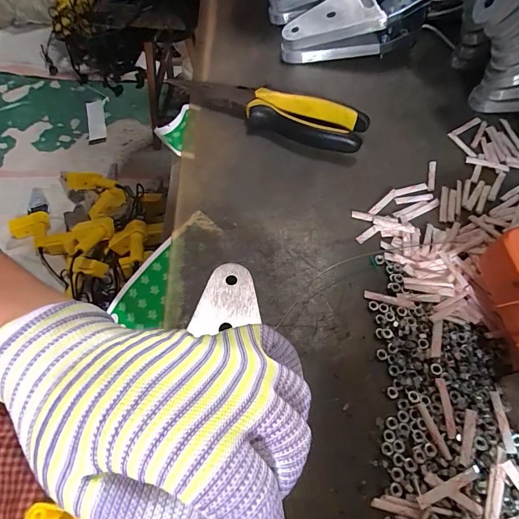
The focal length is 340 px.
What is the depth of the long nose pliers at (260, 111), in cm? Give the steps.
Opposite edges: (166, 81), (366, 130)
Real span parallel to the image plane ≈ 18.7 cm
Span in pixels = √((366 − 166)² + (130 − 81)²) = 206 px
Distance from the camera = focal length × real span / span in pixels = 340 × 18.7 / 206 = 30.9 cm
